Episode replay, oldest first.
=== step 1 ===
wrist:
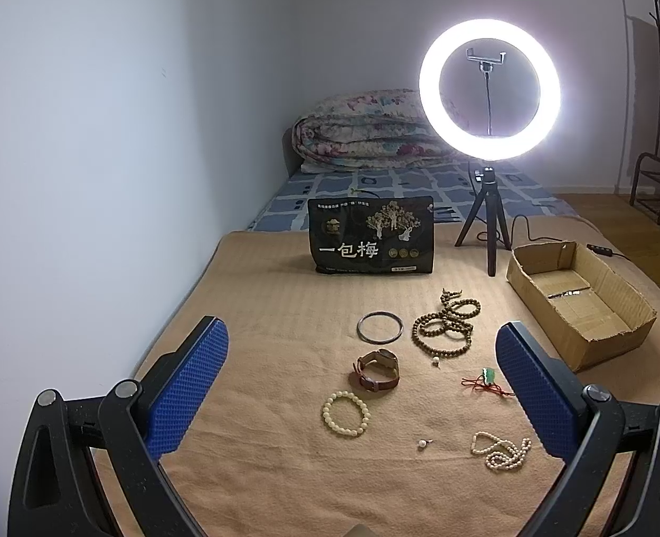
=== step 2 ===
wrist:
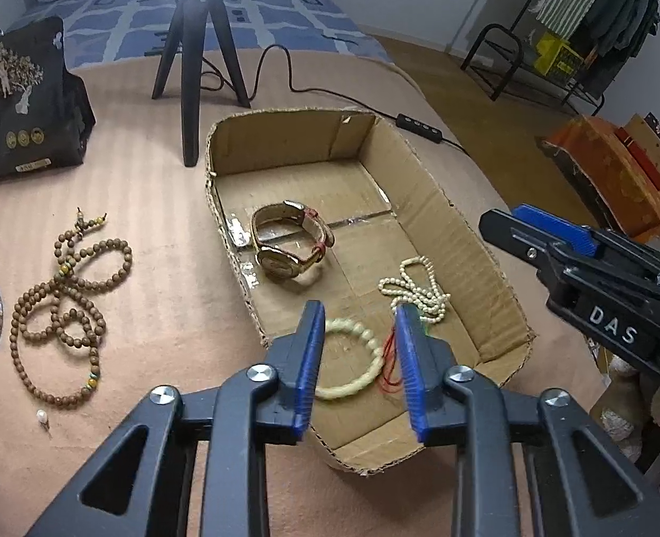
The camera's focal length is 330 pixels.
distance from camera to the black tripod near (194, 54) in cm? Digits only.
22.3
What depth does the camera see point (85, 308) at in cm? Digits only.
18.9
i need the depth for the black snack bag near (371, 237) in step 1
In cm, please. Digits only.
60.7
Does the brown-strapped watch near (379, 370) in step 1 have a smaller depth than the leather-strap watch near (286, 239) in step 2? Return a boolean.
false
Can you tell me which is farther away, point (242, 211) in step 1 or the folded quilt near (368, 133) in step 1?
folded quilt near (368, 133) in step 1
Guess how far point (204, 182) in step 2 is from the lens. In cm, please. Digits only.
27.7
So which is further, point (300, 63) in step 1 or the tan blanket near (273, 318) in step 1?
point (300, 63) in step 1
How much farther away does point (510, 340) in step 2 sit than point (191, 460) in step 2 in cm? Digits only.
15.4
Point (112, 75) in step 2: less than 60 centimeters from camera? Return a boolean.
true
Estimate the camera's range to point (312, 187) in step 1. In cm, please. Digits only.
119.8
